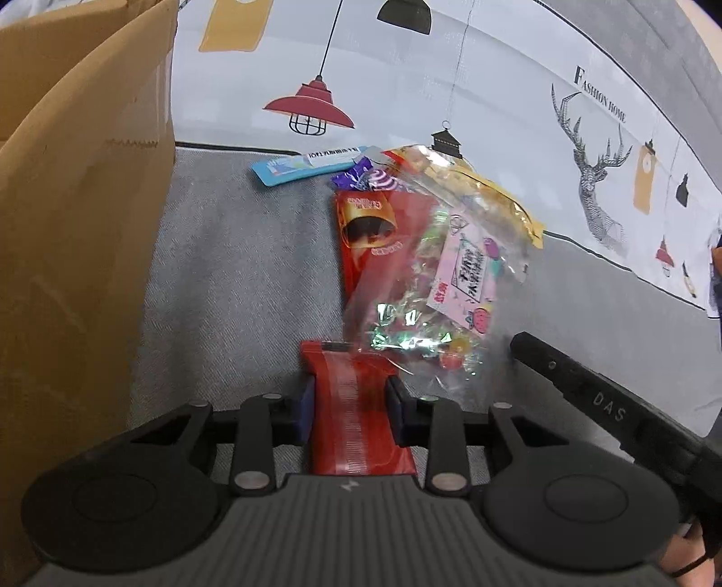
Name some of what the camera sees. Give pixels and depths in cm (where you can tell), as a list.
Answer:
- pink label (464, 272): 19.9 cm
- blue flat packet (312, 163): 23.4 cm
- brown cardboard box (76, 235): 8.2 cm
- white printed band (451, 86)
- purple sweet wrapper (368, 178): 22.3 cm
- long red snack packet (361, 420): 13.5 cm

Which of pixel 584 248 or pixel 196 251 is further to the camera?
pixel 584 248

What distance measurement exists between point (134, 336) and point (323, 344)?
4.01 inches

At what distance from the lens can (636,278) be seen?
1.139 ft

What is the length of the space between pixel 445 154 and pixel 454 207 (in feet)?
0.337

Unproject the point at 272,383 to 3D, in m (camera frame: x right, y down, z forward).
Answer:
(-0.041, 0.041, 0.164)

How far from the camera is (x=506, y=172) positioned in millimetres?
316

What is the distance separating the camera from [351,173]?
0.758 ft

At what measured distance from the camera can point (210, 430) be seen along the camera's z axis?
0.087 metres

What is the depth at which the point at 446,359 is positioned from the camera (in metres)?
0.186

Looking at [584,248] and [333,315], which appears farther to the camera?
[584,248]

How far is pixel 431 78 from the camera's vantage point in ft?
0.945

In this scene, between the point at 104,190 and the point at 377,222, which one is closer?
the point at 104,190

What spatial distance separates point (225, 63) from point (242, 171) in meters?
0.141

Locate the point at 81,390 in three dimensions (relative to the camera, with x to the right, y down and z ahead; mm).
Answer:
(-100, 33, 90)

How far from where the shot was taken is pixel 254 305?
180mm

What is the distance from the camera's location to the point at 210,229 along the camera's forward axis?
19.4 centimetres

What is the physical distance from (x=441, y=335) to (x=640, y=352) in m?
0.301
